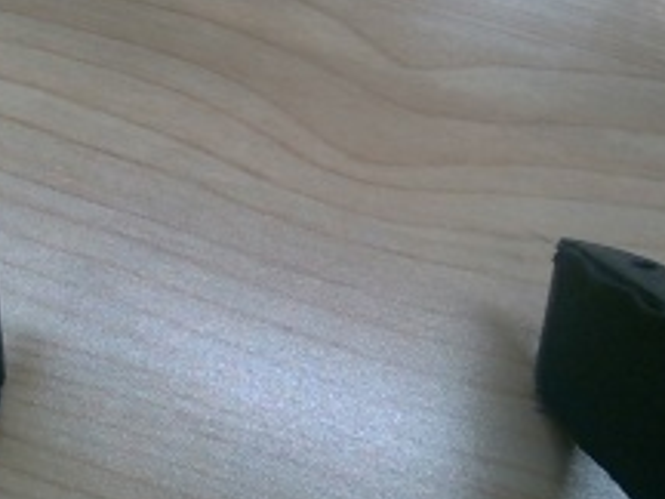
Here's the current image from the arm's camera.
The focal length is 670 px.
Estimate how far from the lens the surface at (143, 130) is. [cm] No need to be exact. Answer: About 12 centimetres
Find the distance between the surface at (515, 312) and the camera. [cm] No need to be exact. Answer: About 11 centimetres
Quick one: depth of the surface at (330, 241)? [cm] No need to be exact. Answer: About 12 centimetres
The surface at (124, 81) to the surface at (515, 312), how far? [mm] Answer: About 81 millimetres
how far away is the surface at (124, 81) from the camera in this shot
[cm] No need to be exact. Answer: About 12 centimetres
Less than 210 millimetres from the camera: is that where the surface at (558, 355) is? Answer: Yes
